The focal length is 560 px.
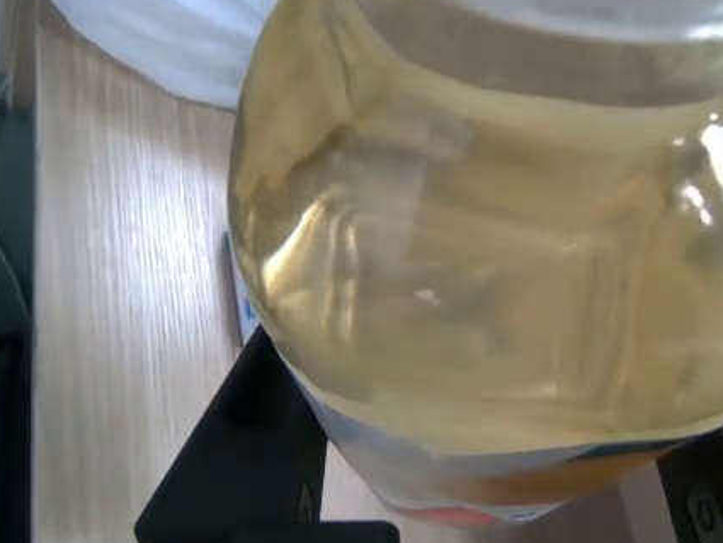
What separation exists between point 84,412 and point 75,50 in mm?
253

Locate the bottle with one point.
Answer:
(546,269)

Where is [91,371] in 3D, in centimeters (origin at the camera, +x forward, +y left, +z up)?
(34.0, 15.5, -5.8)

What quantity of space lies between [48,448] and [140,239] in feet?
0.45

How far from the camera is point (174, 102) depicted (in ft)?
1.45

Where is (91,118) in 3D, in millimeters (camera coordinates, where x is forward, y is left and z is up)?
(401, 181, 103)

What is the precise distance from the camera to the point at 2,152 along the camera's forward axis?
105.3 cm

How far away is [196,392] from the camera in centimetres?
36.6

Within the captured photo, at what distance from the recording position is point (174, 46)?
0.41 metres

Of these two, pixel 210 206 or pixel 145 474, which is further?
pixel 210 206

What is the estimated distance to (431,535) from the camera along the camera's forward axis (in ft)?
1.31

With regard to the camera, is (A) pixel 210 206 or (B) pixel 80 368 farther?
(A) pixel 210 206

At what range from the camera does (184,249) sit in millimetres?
399

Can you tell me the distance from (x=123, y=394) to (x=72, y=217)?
0.380 feet

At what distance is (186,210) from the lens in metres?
0.41

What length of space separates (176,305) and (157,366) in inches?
1.67

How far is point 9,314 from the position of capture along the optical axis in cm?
95.1
